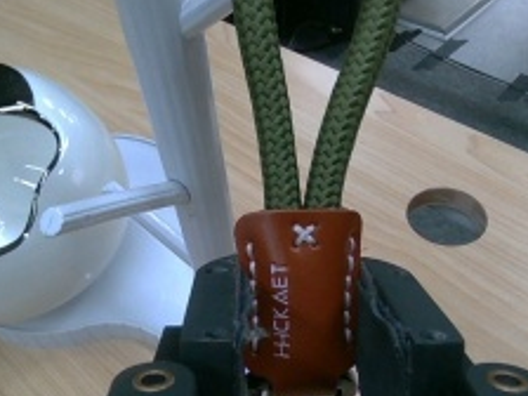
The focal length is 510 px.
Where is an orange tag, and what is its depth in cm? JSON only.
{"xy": [298, 243], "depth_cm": 9.3}
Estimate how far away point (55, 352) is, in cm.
29.0
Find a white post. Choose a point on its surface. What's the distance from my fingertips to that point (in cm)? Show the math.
Where the fingertips would meet: pixel (298, 312), depth ≈ 11.2 cm
White post: pixel (166, 53), depth ≈ 13.5 cm
Ahead = object depth - fingertip depth = 13.5 - 11.2 = 2.3 cm
Right of the fingertips ≈ -3.3 cm
Down from the fingertips ≈ -6.7 cm
Distance = sqrt(ahead^2 + right^2 + down^2) = sqrt(2.3^2 + (-3.3)^2 + (-6.7)^2) = 7.8 cm
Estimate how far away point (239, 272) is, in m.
0.10
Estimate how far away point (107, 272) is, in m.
0.30
